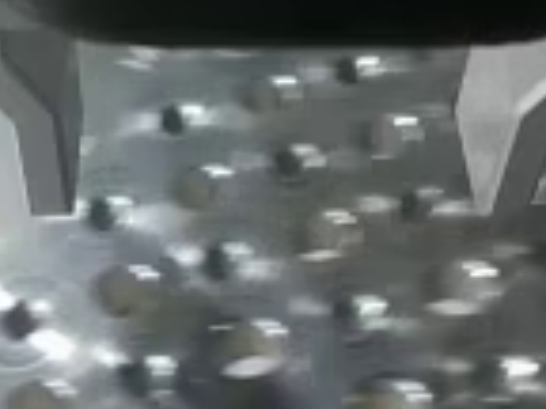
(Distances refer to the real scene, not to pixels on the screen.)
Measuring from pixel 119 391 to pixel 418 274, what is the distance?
4.3 centimetres

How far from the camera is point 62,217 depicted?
16.7 cm

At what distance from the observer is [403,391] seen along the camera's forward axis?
0.146m

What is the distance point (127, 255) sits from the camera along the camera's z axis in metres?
0.162

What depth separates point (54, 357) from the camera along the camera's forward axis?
153mm

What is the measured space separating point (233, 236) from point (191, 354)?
0.019 m

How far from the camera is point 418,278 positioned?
15.6 centimetres

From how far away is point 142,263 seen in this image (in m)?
0.161

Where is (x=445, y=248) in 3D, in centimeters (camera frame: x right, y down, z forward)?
(2.3, 0.6, 15.9)

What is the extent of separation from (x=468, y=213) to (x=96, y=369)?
55mm

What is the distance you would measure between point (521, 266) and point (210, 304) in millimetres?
42

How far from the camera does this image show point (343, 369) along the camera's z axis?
149 millimetres

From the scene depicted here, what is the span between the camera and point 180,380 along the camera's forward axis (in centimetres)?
15.0

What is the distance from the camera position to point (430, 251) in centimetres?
15.9

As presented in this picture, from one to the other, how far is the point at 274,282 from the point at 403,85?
0.040 metres

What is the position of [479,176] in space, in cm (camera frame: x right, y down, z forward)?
(2.9, -0.4, 16.3)

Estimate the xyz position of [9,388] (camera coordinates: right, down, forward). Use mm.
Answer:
(-35, 24, 151)
